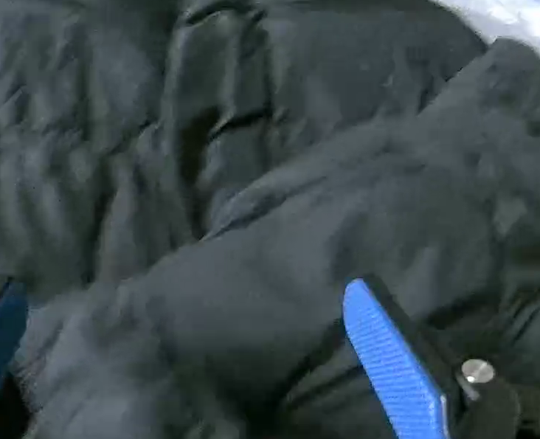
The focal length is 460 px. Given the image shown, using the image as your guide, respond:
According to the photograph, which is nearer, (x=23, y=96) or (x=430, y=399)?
(x=430, y=399)

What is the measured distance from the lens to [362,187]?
0.558 ft

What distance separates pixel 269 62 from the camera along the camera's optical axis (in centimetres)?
24.4

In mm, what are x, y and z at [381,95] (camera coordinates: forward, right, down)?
(255, 68, -70)

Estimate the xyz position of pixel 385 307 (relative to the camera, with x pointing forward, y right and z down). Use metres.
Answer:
(0.105, 0.028, 0.021)

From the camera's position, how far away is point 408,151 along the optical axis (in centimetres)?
18.3

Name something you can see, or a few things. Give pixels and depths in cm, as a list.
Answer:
- black puffer jacket (60,115): 20.6 cm

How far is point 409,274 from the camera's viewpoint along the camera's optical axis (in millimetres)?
164

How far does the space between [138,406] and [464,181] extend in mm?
152

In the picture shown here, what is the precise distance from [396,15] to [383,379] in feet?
0.790

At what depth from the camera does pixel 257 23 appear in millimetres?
250

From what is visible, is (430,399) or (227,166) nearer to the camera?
(430,399)

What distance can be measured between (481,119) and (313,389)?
0.152 meters

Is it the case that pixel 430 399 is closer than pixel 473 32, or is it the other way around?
pixel 430 399

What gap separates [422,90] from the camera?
0.854ft

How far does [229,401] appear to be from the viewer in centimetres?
14.9

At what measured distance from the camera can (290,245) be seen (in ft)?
0.541

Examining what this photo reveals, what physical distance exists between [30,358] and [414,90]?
0.246 metres
